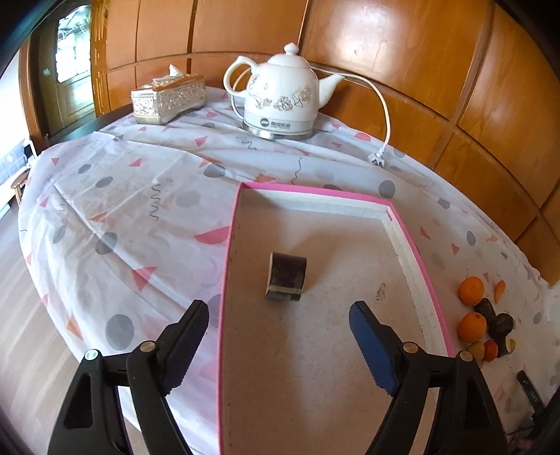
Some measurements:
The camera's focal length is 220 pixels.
> Which one is closer to the lens, pixel column 355, row 94 or pixel column 283, row 309, in this image?
pixel column 283, row 309
> Estimate depth: pixel column 116, row 353. (in cm)
11.8cm
> Given pixel column 185, row 393 and pixel column 420, row 273, return the one farther from the camera.
pixel column 420, row 273
> how far away is pixel column 177, row 227 from the camera in this shot
(in cm)
20.7cm
> Is pixel column 198, row 145 less than 21cm from the camera? Answer yes or no.
no
> I'm wondering how far pixel column 283, row 309 is from pixel column 116, row 353. (in cm)
14.7cm
